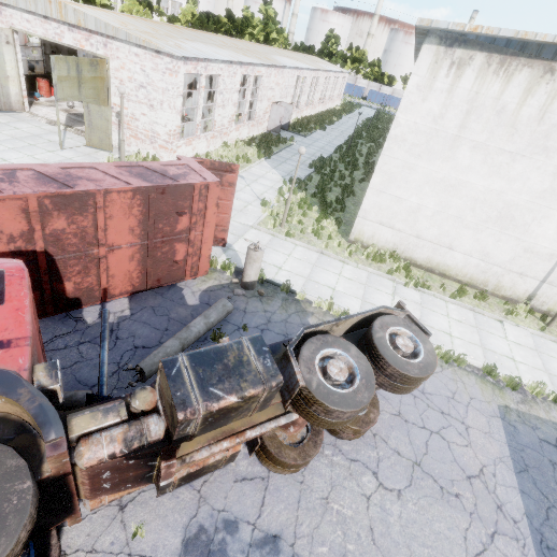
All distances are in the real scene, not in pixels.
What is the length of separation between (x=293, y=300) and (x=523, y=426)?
22.2ft

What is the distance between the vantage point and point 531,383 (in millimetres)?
9709

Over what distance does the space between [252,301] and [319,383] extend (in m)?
5.52

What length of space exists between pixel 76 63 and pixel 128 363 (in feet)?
46.1

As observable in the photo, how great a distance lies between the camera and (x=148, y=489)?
19.5 feet

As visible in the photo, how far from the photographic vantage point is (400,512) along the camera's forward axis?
6.49m

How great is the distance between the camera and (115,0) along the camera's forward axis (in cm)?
4300

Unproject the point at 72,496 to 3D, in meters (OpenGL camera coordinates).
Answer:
(-2.52, -2.66, -4.49)

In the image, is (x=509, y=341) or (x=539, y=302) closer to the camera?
(x=509, y=341)

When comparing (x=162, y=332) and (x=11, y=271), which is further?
(x=162, y=332)

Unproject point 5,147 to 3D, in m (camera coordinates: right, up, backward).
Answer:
(-11.70, 5.66, -14.80)

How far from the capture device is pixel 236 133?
23026mm

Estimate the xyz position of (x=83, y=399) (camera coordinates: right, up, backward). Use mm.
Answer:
(-3555, -2184, -6553)

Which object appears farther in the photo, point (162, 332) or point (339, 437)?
point (162, 332)

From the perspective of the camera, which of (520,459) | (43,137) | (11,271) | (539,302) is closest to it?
(11,271)

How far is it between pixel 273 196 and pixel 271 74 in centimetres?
1336

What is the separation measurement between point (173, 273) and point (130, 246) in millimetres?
1668

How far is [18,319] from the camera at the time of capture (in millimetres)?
4226

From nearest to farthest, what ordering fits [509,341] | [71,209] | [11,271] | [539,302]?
[11,271] → [71,209] → [509,341] → [539,302]

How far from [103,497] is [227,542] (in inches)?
78.6

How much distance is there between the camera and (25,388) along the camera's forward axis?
145 inches

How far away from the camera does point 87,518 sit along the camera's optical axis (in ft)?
17.9

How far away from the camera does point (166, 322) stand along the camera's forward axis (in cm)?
890
